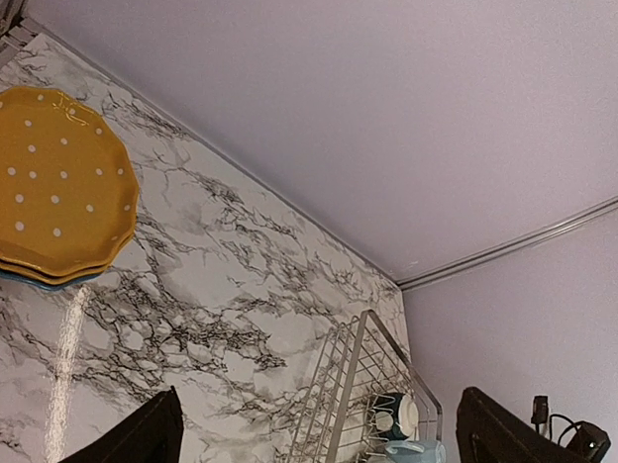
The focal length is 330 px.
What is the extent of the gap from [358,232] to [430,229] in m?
0.190

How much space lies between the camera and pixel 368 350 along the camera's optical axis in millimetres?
728

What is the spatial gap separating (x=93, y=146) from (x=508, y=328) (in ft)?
3.306

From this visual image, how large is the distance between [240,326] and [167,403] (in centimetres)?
38.3

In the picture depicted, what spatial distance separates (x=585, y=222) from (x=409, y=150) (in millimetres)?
665

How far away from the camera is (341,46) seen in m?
0.426

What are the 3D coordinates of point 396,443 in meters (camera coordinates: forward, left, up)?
(0.550, -0.171, -0.416)

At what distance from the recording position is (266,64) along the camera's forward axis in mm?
447

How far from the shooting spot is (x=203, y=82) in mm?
464

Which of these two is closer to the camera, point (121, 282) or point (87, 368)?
point (87, 368)

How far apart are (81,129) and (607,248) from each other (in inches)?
46.23

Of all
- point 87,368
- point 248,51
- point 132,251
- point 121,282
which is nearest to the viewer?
point 87,368

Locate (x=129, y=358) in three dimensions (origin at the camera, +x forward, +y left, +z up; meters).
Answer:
(0.305, 0.193, -0.135)

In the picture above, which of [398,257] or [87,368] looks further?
[398,257]

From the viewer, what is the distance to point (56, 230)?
0.232 meters

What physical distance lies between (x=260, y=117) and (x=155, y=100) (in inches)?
6.95

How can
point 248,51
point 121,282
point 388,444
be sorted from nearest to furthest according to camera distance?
point 121,282
point 248,51
point 388,444

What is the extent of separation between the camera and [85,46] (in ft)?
1.215

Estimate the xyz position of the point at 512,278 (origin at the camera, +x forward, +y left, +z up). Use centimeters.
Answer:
(86.0, -60.3, -13.7)

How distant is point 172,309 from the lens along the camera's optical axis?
1.235 ft

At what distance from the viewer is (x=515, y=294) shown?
0.834 metres

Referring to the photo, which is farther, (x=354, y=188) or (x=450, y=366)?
(x=450, y=366)

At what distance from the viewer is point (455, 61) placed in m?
0.438
